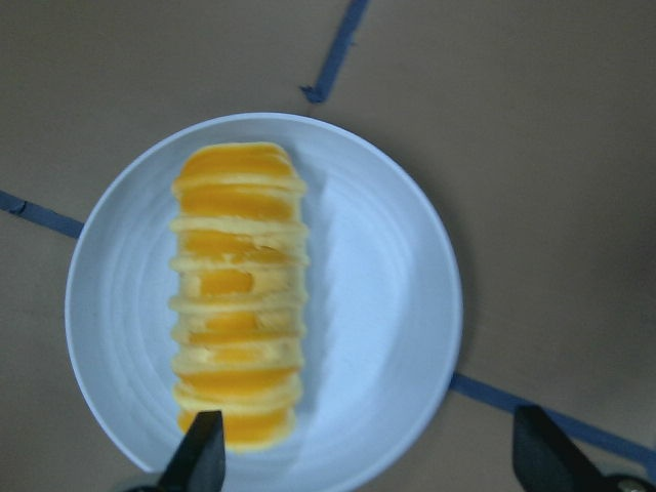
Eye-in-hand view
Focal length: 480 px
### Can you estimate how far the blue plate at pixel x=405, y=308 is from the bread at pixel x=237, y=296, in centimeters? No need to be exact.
9 cm

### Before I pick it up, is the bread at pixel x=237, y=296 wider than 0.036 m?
yes

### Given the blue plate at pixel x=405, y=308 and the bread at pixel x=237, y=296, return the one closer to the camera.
the bread

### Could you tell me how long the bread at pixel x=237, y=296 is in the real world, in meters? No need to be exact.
0.14 m

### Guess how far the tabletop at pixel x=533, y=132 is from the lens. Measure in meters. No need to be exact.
0.25 m

